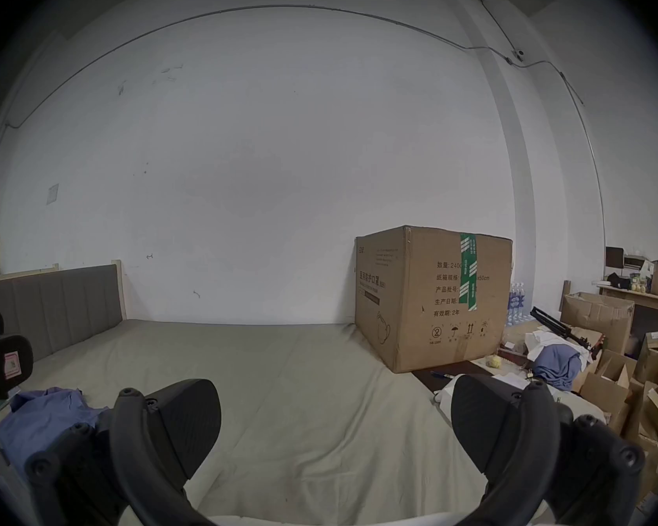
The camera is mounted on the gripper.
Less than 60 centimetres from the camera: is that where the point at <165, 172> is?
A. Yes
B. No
B
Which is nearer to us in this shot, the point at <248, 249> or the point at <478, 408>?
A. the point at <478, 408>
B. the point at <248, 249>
A
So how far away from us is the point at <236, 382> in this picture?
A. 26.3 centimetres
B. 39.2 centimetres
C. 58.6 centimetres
C
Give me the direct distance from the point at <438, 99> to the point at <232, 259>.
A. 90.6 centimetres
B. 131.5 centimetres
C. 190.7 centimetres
C
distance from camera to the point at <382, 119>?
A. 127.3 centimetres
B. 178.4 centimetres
A
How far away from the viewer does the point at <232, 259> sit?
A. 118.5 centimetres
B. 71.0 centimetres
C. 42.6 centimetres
A
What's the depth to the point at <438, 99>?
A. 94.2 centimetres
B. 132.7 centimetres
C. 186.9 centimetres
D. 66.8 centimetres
B
